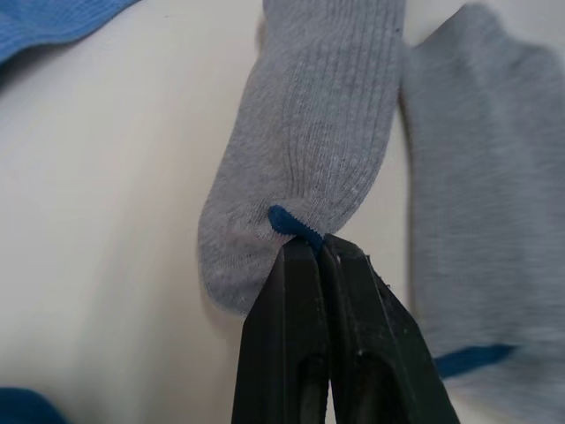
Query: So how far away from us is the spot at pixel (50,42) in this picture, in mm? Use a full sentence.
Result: Seen from the camera, the spot at pixel (50,42) lies at a depth of 184 mm.
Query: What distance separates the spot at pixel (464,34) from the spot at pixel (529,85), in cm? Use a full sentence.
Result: The Euclidean distance from the spot at pixel (464,34) to the spot at pixel (529,85) measures 4.4 cm.
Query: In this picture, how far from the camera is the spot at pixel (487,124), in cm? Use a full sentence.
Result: Measured from the camera, the spot at pixel (487,124) is 16.4 cm away.
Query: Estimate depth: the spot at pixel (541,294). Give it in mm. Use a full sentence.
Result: The estimated depth of the spot at pixel (541,294) from the camera is 128 mm.
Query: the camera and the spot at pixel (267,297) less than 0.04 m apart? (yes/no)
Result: No.
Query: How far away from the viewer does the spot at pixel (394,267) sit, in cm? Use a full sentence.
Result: The camera is separated from the spot at pixel (394,267) by 13.6 cm.
